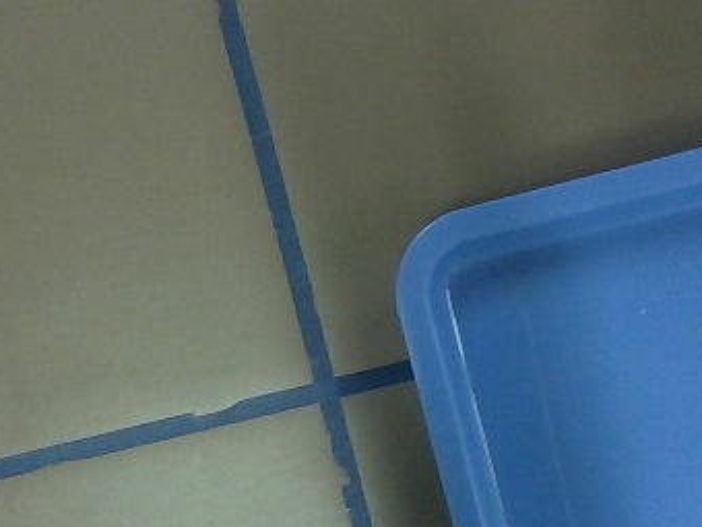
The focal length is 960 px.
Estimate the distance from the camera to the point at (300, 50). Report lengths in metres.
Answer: Approximately 0.444 m.
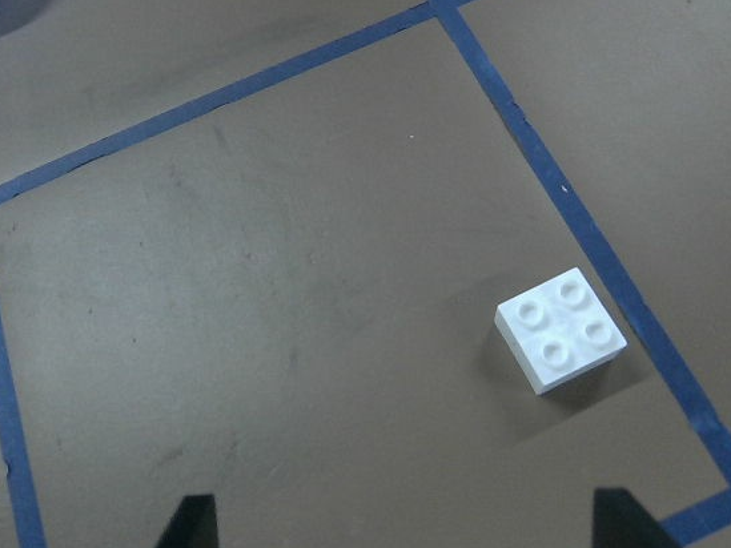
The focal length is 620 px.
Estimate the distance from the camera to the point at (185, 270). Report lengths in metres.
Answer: Approximately 0.259 m.
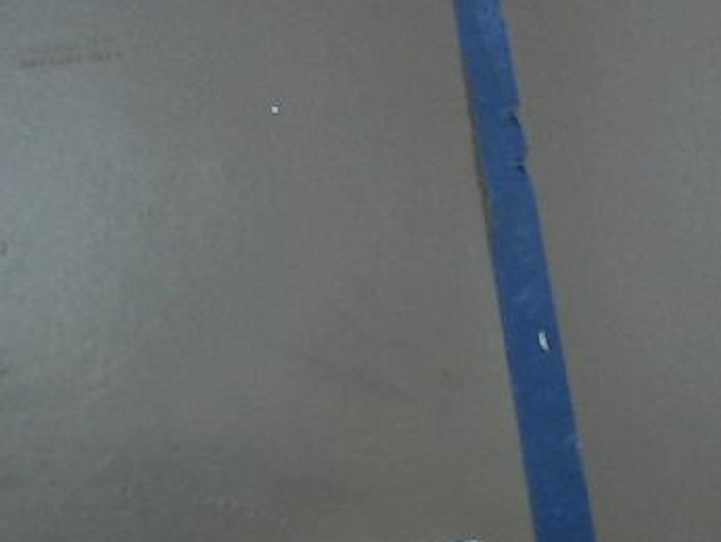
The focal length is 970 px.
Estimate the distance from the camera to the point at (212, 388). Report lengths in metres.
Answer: Approximately 0.169 m.
